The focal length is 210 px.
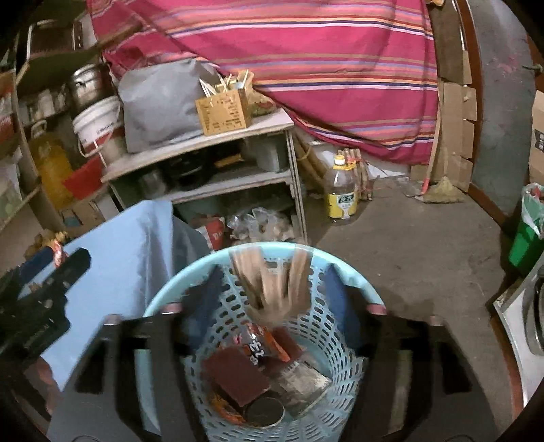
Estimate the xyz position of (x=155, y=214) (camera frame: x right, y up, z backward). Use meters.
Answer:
(-0.265, 0.005, -0.432)

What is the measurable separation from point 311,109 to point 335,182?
35.8cm

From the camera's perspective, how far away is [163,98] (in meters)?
0.582

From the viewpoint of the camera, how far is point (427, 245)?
768 millimetres

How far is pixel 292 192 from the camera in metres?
0.744

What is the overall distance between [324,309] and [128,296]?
10.89 inches

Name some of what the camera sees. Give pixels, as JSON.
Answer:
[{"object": "green bin", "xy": [527, 238]}, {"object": "light blue perforated basket", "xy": [346, 275]}]

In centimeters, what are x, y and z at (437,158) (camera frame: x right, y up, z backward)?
(101.7, 35.5, -95.7)

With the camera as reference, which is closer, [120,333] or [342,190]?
[120,333]

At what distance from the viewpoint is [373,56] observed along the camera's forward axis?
2.286ft

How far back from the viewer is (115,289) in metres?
0.246

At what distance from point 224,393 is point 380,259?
786 mm

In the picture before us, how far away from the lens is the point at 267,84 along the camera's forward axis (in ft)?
2.608

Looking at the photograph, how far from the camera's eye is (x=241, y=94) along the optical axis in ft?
1.839

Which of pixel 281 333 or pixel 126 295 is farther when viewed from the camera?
pixel 281 333

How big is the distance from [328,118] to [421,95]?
23.83 inches

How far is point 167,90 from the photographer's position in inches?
22.36

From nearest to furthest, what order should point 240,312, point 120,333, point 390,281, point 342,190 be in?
point 120,333 → point 240,312 → point 390,281 → point 342,190
